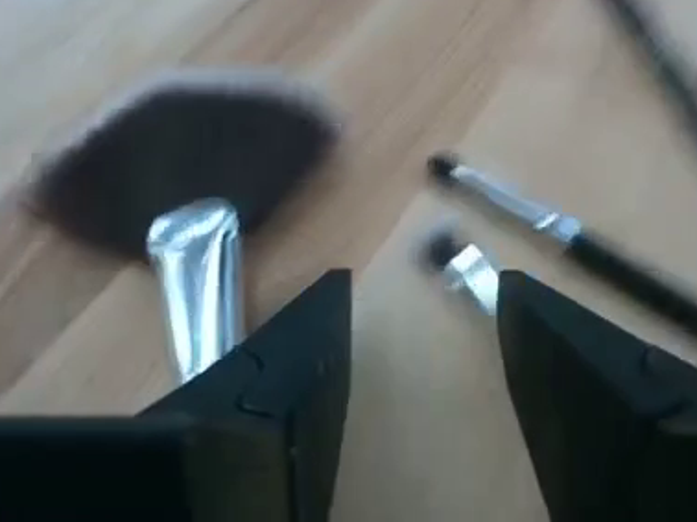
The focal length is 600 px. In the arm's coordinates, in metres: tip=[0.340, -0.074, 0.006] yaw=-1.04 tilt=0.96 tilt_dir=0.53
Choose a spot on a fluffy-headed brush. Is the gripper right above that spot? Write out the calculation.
Fluffy-headed brush: pixel (189, 187)
Where the gripper would land: (421, 359)
Gap right in the image ≈ -0.059 m
Gap up in the image ≈ 0.042 m
Image right, in the arm's axes = (cos(yaw), sin(yaw)) = (cos(-1.04), sin(-1.04)) = (0.506, -0.862)
Image up, in the arm's axes = (-sin(yaw), cos(yaw)) = (0.862, 0.506)
Move = gap right · image right + gap up · image up = -0.059 · (0.506, -0.862) + 0.042 · (0.862, 0.506) = (0.006, 0.072) m
Goal = tip + move = (0.340, -0.074) + (0.006, 0.072) = (0.346, -0.002) m
Length of the move = √(0.006² + 0.072²) = 0.072 m
Lined up (within 0.02 m)? 0.072 ≥ 0.02, so no
